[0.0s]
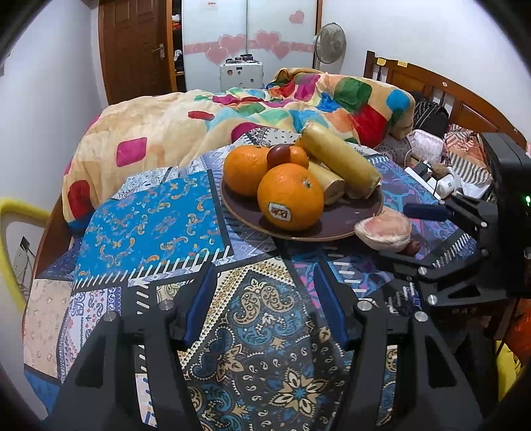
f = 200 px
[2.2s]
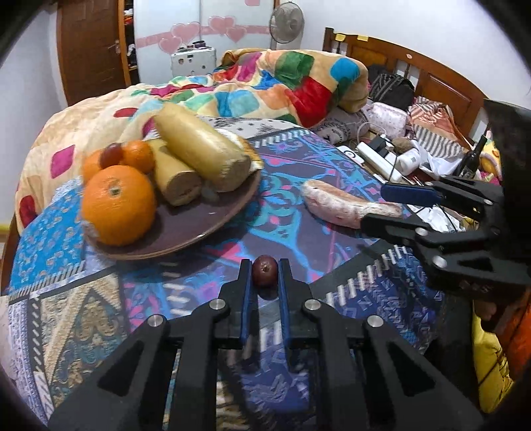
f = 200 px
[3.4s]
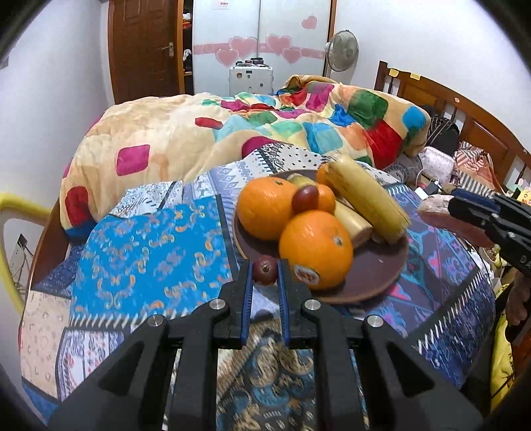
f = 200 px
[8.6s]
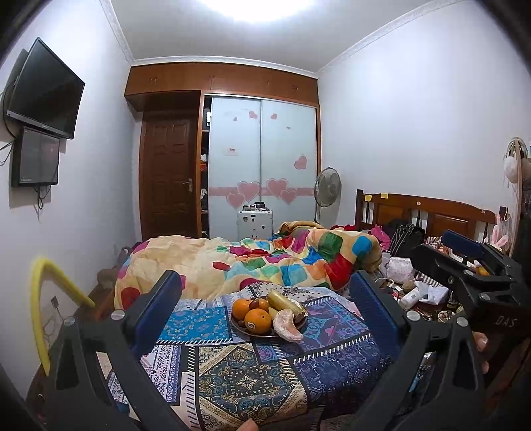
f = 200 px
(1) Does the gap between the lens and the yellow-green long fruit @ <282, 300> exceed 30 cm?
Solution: yes
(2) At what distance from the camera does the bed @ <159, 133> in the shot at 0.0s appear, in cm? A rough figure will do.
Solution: 45 cm.
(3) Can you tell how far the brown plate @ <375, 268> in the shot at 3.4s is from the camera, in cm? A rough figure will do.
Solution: The depth is 17 cm.
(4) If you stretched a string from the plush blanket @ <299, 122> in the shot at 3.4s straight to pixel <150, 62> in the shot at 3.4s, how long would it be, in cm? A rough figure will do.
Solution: 231 cm or so.
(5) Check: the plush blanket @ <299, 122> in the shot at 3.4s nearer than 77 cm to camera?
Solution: yes
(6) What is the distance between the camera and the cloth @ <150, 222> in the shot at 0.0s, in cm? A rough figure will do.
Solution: Looks like 21 cm.
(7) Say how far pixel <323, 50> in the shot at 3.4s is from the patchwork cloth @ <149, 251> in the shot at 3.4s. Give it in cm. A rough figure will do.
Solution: Just about 239 cm.
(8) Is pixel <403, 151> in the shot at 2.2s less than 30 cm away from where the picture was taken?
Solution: no
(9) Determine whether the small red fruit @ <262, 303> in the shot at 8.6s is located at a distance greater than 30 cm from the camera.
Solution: yes
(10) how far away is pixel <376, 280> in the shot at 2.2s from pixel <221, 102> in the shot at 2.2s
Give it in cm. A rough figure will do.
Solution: Around 53 cm, point to point.
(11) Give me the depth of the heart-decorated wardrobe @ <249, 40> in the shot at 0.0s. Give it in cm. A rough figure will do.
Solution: Depth: 143 cm.
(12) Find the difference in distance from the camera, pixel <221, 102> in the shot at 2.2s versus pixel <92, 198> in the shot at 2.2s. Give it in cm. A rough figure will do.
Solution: 37 cm, approximately.
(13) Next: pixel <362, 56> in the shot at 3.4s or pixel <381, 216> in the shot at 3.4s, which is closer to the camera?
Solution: Pixel <381, 216> in the shot at 3.4s is closer.
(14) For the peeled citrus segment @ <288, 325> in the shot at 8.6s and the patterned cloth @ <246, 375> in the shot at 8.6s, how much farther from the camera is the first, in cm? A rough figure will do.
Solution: About 10 cm.
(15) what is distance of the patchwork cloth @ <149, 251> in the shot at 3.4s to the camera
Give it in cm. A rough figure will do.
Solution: It's about 19 cm away.
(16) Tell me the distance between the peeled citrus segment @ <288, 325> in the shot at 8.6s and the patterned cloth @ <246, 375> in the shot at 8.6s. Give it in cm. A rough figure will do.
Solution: Best guess: 15 cm.
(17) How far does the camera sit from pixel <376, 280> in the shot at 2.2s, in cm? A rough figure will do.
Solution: It's about 13 cm away.
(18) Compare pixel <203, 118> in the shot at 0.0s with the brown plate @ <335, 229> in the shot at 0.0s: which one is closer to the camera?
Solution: The brown plate @ <335, 229> in the shot at 0.0s is closer to the camera.
